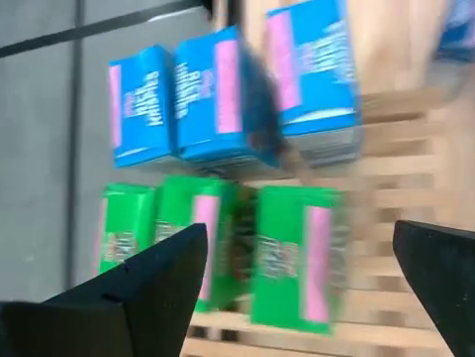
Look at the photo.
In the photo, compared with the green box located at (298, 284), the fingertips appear higher.
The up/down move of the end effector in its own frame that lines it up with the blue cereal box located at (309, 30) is 7cm up.
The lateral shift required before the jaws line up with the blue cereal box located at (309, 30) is 1cm right.
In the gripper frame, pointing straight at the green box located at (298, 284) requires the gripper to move down.
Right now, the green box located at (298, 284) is 5cm from the gripper tips.
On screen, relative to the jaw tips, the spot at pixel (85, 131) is higher.
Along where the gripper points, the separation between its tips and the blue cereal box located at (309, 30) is 8cm.
